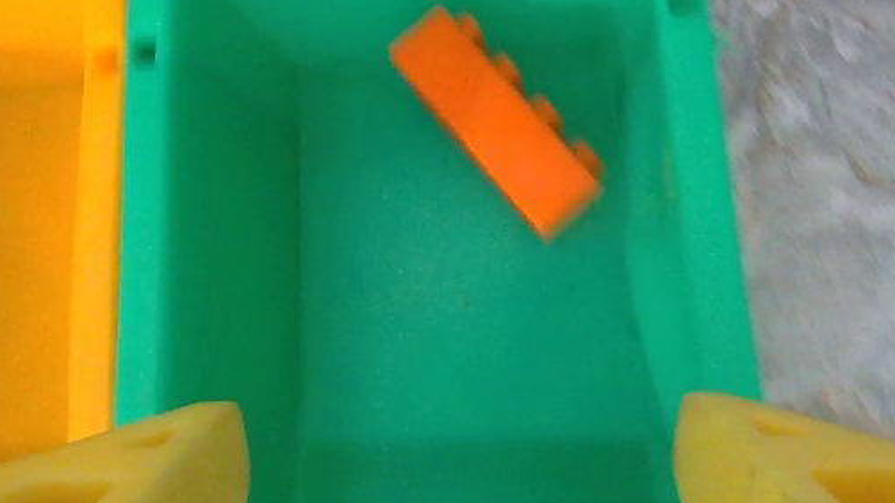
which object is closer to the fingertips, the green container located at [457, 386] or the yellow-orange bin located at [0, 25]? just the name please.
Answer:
green container
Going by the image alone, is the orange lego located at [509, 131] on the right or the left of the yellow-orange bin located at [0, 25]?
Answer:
right
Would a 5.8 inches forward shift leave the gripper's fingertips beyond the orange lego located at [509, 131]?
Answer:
Yep
